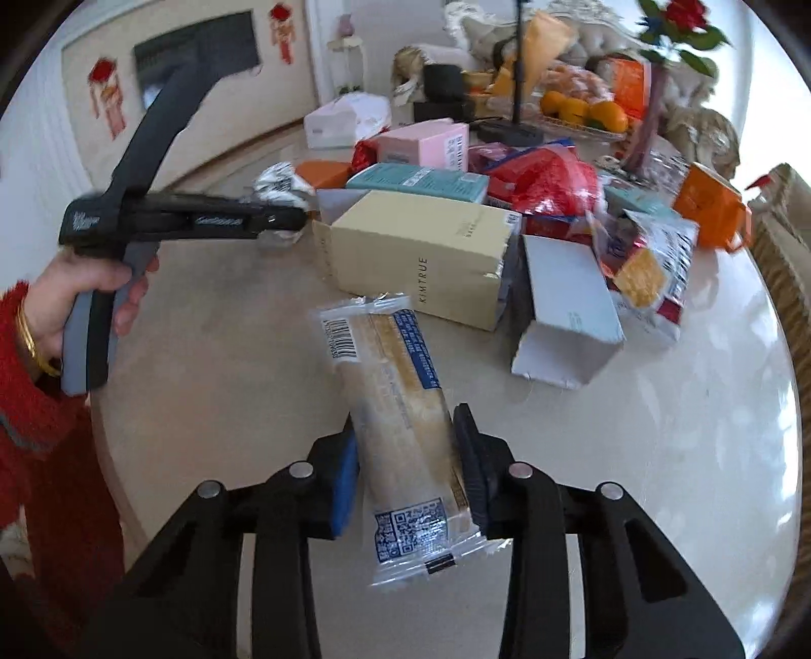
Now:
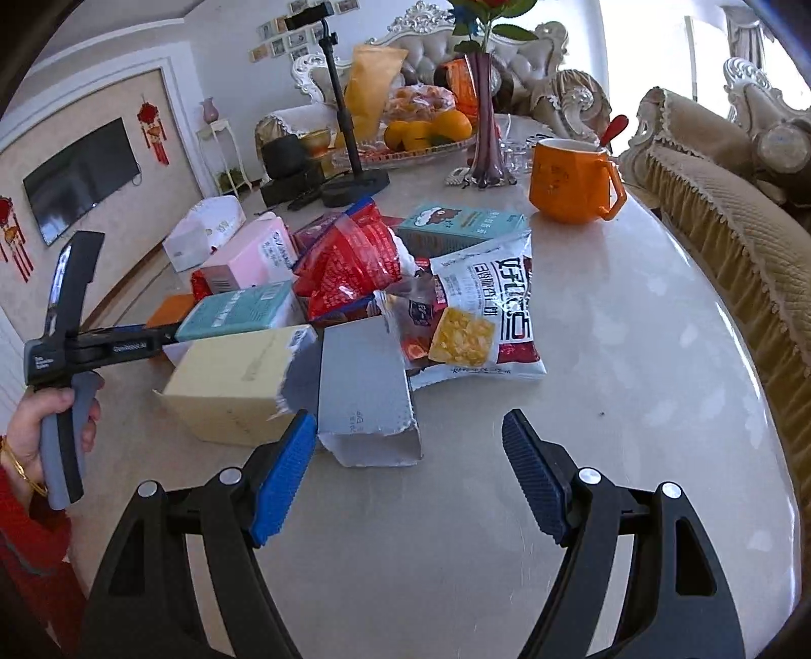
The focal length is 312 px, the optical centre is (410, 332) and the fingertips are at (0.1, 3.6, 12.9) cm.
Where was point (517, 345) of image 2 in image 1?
[672, 304]
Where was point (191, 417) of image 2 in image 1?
[357, 260]
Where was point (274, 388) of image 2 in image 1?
[497, 249]
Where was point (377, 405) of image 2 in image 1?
[593, 311]
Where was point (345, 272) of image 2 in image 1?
[556, 187]
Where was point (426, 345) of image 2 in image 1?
[613, 271]
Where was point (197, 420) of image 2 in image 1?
[365, 264]
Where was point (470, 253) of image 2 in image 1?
[659, 219]
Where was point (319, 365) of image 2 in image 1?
[523, 257]
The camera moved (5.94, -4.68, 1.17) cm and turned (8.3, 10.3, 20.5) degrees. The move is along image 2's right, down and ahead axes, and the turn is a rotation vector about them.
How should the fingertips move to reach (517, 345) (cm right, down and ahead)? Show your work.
In image 1: (672, 304)
Lens distortion: too large to triangulate
Estimated depth ~ 14.0 cm
Right of the camera ~ 5.0 cm
Down from the camera ~ 0.6 cm
Offset = (right, down, depth) - fingertips = (5.0, 0.6, 14.0) - (0.1, 3.6, 12.9) = (4.9, -3.0, 1.1) cm
Between the fingers? no
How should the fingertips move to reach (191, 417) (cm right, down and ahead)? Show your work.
In image 1: (357, 260)
Lens distortion: too large to triangulate
Estimated depth ~ 14.0 cm
Right of the camera ~ -12.5 cm
Down from the camera ~ 4.8 cm
Offset = (right, down, depth) - fingertips = (-12.5, 4.8, 14.0) - (0.1, 3.6, 12.9) = (-12.6, 1.2, 1.1) cm
Between the fingers? no
